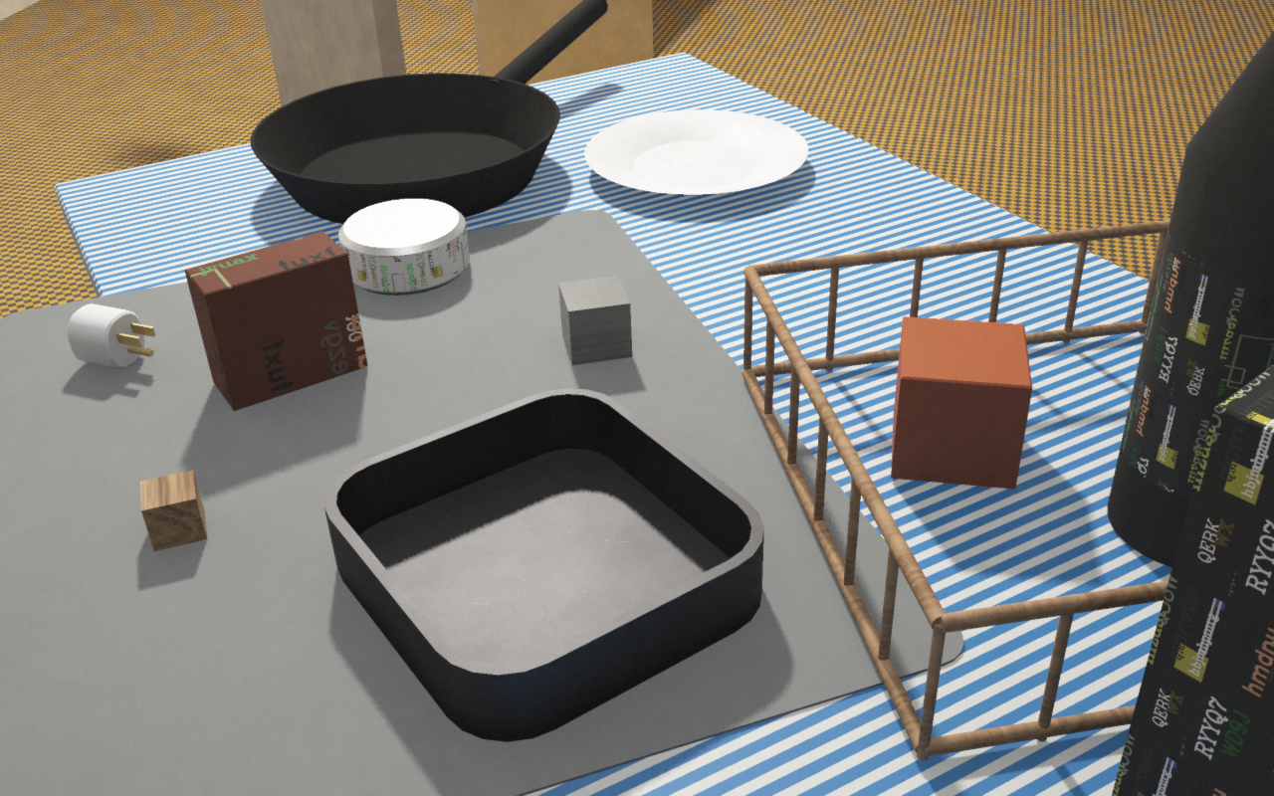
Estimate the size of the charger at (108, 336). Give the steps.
Physical size ≈ 4.8 cm
Opposite edges: (68, 329), (143, 343)
Apparent size = √((143 − 68)² + (343 − 329)²) = 76 px
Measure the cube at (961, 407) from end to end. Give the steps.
Physical size ≈ 8.5 cm
Opposite edges: (955, 482), (969, 320)
Apparent size = √((969 − 955)² + (482 − 320)²) = 163 px
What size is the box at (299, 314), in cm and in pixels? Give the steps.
Physical size ≈ 8.7 cm
Opposite edges: (203, 341), (355, 299)
Apparent size = √((355 − 203)² + (341 − 299)²) = 158 px
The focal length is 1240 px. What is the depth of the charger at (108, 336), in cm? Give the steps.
Distance from the camera = focal length × physical size / apparent size = 1240 × 4.8 / 76 = 78.3 cm
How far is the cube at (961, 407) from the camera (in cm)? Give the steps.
Distance from the camera = focal length × physical size / apparent size = 1240 × 8.5 / 163 = 64.7 cm
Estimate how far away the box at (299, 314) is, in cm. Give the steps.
Distance from the camera = focal length × physical size / apparent size = 1240 × 8.7 / 158 = 68.3 cm
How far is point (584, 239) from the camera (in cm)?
88.3
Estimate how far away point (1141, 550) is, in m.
0.579
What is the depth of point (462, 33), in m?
3.524
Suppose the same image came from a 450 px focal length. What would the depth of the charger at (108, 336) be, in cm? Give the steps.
Distance from the camera = focal length × physical size / apparent size = 450 × 4.8 / 76 = 28.4 cm
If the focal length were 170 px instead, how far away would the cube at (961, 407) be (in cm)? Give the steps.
Distance from the camera = focal length × physical size / apparent size = 170 × 8.5 / 163 = 8.9 cm
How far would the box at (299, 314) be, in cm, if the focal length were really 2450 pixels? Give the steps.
Distance from the camera = focal length × physical size / apparent size = 2450 × 8.7 / 158 = 134.9 cm
